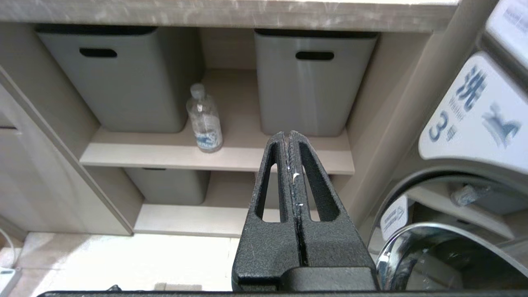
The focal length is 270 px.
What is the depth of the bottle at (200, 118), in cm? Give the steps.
True size: about 6.6 cm
Opposite edges: (191, 121), (217, 113)
Apparent size = sqrt((217 - 191)^2 + (121 - 113)^2) = 27 px
Depth = focal length * true size / apparent size = 270 * 6.6 / 27 = 66.0 cm
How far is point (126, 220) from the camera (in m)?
0.965
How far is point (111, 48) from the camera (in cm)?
55.7
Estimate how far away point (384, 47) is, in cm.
52.3
